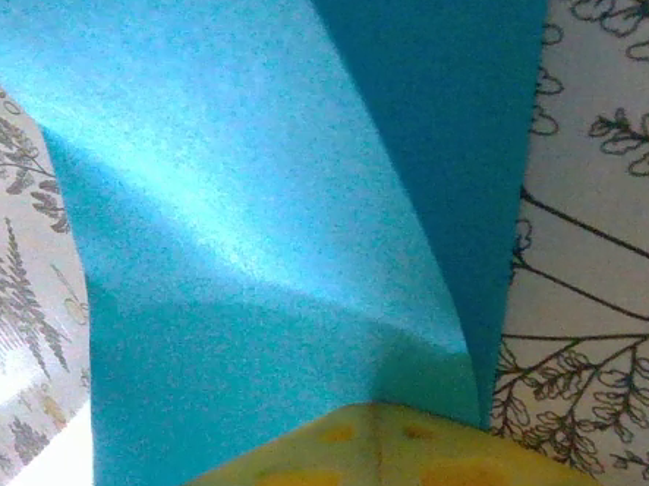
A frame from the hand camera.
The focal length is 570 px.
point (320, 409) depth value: 100mm.
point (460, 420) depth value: 80mm.
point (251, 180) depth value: 84mm.
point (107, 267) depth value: 124mm.
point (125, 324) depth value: 128mm.
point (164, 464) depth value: 142mm.
